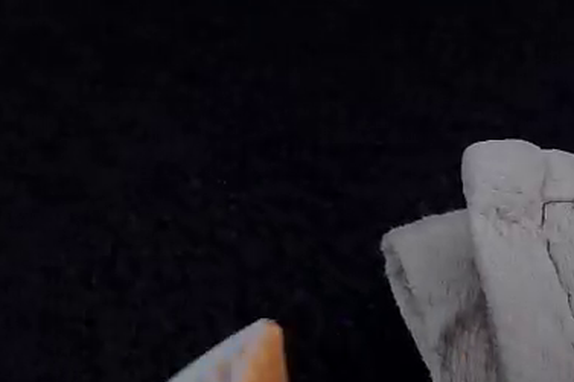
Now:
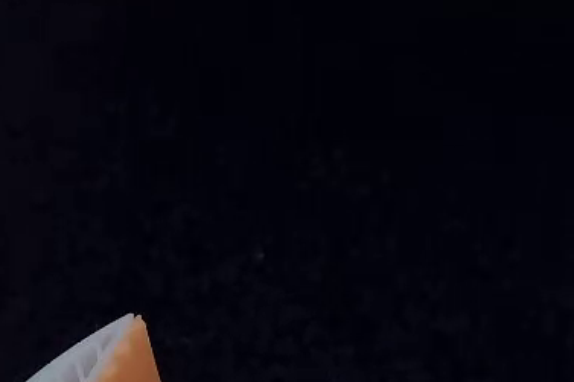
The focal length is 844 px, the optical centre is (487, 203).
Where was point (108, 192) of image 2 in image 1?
out of view
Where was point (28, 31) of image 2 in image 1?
out of view
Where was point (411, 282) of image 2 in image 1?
[119, 108]
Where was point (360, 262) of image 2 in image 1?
[60, 104]
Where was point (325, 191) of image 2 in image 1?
[23, 36]
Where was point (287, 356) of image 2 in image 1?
out of view
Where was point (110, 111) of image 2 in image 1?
out of view
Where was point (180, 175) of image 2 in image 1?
out of view
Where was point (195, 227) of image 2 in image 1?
out of view
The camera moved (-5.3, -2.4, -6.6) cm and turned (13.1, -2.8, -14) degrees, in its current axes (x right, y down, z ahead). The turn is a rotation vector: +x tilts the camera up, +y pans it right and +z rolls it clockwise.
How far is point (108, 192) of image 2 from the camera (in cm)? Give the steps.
In image 1: out of view, so can't triangulate
Depth by eye ≈ 24.6 cm
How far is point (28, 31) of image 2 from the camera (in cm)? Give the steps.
In image 1: out of view, so can't triangulate
Depth by eye ≈ 27.7 cm
